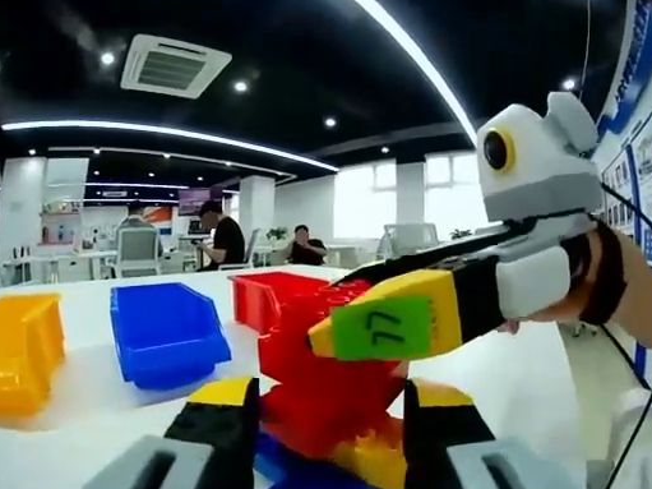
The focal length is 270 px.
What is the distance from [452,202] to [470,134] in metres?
1.352

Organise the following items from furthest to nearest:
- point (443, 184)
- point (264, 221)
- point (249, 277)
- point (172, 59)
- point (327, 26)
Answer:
1. point (264, 221)
2. point (443, 184)
3. point (327, 26)
4. point (172, 59)
5. point (249, 277)

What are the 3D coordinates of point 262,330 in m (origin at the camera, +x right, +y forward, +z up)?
(-0.091, 0.364, -0.121)

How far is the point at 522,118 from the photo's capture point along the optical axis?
9.9 cm

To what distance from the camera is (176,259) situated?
108.12 inches

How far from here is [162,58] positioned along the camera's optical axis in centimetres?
154.2

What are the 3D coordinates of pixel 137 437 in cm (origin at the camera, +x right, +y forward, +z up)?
(-14.0, 12.2, -14.0)

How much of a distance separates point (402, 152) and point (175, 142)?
4.134 metres

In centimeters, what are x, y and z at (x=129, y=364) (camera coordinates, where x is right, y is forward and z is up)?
(-16.9, 16.9, -10.1)

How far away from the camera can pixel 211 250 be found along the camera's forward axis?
2.285 m

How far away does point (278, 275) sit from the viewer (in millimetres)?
493

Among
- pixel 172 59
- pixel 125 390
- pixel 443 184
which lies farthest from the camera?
pixel 443 184

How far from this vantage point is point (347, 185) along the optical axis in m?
5.712

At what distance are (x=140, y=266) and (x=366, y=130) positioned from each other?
381.4 cm

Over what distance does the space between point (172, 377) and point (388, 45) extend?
2.891m

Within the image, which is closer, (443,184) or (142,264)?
(142,264)

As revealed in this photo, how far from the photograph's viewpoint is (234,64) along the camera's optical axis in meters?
2.254

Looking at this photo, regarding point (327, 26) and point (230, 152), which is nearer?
point (327, 26)

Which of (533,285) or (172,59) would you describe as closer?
(533,285)

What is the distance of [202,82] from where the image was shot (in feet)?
6.813

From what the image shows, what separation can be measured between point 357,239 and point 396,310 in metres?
5.451

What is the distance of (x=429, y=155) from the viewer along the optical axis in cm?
462.0

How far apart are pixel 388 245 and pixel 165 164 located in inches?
199.12
